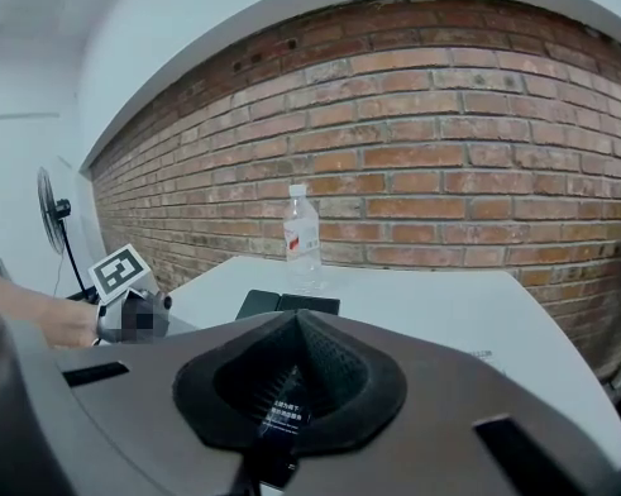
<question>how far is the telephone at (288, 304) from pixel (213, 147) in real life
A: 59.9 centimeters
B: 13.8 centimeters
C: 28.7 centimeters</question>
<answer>A: 59.9 centimeters</answer>
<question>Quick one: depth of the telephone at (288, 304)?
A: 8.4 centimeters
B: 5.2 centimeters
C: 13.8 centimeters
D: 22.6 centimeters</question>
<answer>D: 22.6 centimeters</answer>
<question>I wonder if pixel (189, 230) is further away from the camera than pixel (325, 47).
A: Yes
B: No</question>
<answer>A: Yes</answer>
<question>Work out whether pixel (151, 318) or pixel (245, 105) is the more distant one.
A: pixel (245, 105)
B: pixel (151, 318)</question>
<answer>A: pixel (245, 105)</answer>
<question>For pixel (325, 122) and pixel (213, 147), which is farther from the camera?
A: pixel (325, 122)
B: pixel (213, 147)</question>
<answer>B: pixel (213, 147)</answer>
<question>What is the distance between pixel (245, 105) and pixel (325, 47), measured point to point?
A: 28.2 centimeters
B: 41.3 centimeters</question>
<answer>A: 28.2 centimeters</answer>
